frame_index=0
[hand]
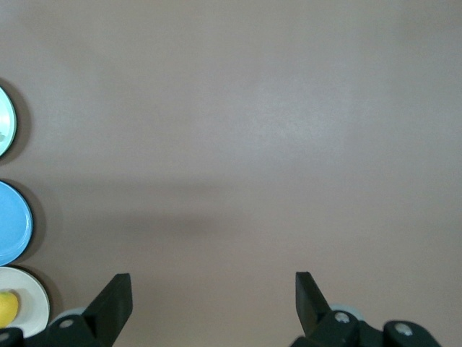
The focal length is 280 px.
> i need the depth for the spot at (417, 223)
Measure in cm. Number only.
60.5
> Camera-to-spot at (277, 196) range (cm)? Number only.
60.6
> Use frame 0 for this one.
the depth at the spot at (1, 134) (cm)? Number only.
59.2
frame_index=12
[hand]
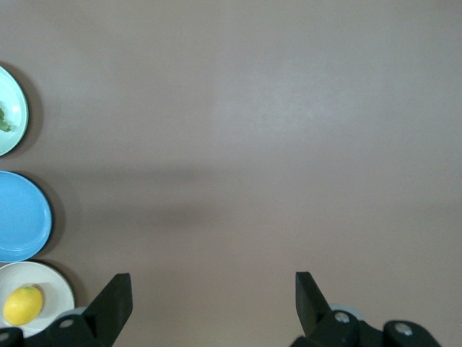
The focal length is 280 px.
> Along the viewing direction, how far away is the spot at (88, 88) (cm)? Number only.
56.3
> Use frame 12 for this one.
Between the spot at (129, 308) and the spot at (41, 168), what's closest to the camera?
spot at (129, 308)
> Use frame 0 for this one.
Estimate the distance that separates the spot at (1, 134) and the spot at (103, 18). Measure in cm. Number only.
32.9
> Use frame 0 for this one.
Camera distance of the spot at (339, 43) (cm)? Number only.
57.0
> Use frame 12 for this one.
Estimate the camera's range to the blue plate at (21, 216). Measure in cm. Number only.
58.7
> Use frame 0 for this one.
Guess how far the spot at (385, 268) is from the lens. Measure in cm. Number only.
61.6
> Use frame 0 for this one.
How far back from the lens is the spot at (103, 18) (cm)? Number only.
57.7
